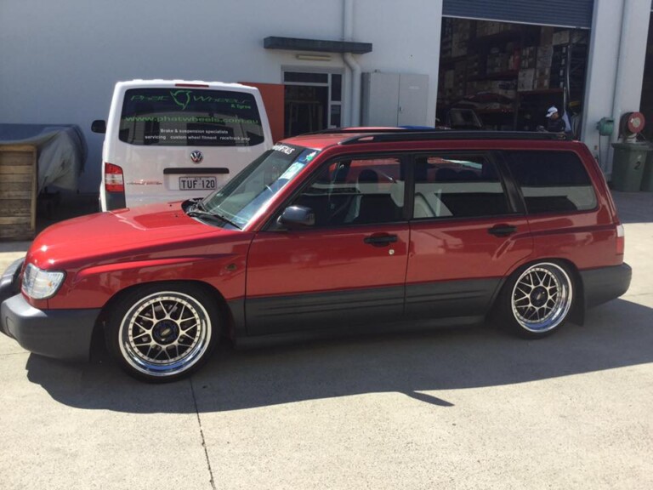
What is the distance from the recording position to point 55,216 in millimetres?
9664

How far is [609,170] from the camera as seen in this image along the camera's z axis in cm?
1502

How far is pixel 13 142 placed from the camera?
8.22 metres

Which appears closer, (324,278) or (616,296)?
(324,278)

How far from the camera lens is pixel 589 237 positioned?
4699 millimetres

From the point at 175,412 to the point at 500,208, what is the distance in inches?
109

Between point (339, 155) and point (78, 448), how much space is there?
7.95 feet

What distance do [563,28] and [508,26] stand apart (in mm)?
2518

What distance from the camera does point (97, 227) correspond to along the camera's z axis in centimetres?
416

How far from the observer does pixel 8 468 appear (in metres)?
2.89

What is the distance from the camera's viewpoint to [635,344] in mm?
4680

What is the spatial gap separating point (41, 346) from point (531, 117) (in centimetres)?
1653

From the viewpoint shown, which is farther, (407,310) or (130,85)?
(130,85)

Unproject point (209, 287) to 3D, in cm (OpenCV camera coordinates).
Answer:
(-77, 28, 387)

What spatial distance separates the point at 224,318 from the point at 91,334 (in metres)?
0.86

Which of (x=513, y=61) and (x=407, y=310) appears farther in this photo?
(x=513, y=61)

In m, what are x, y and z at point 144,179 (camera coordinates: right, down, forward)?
(-1.89, -0.68, 6.12)

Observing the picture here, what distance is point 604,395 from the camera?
3785mm

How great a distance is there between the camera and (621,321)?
5.22 metres

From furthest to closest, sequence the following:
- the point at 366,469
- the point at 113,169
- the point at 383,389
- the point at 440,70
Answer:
the point at 440,70 → the point at 113,169 → the point at 383,389 → the point at 366,469

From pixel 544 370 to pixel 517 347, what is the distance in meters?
0.42

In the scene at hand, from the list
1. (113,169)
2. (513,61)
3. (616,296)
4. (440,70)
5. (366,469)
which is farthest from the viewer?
(440,70)

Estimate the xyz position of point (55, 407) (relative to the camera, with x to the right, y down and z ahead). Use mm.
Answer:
(-1612, 969, 3508)
